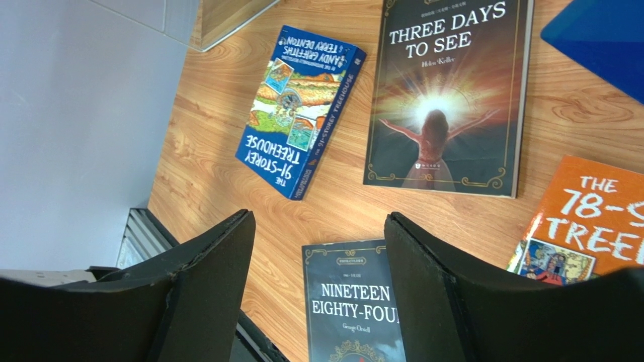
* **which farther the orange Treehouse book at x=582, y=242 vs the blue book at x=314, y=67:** The blue book
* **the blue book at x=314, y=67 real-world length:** 0.195 m
